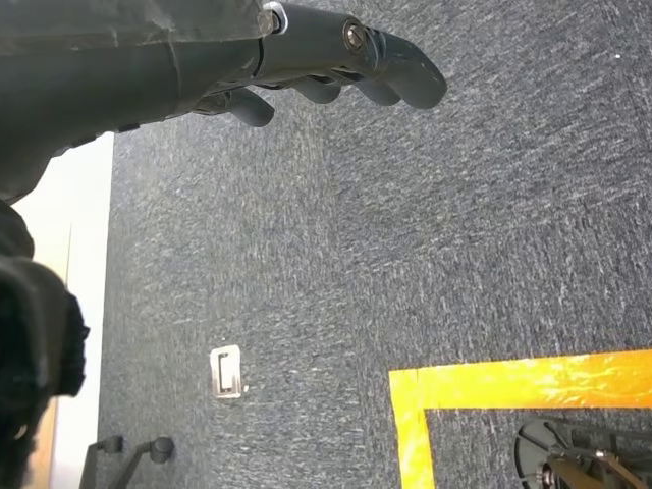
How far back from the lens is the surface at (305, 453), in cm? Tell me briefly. 79.9cm.
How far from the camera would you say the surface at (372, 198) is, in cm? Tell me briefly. Looks like 75.1cm.
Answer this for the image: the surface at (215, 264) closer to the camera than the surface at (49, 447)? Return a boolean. true
